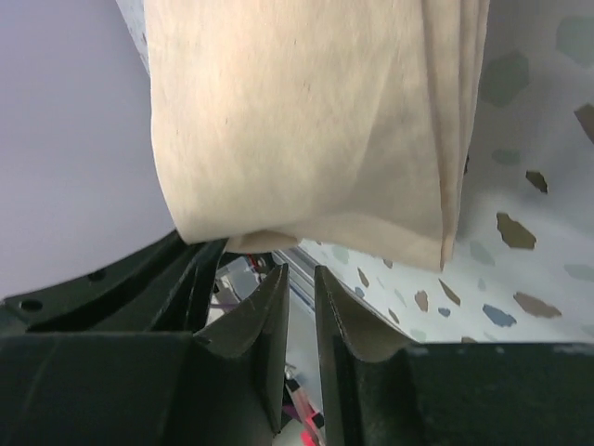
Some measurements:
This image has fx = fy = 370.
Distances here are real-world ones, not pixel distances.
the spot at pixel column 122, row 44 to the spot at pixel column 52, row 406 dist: 74.2 cm
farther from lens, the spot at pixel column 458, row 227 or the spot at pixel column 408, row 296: The spot at pixel column 408, row 296
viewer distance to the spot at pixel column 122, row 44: 62.4 cm
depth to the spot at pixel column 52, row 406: 3.0 cm
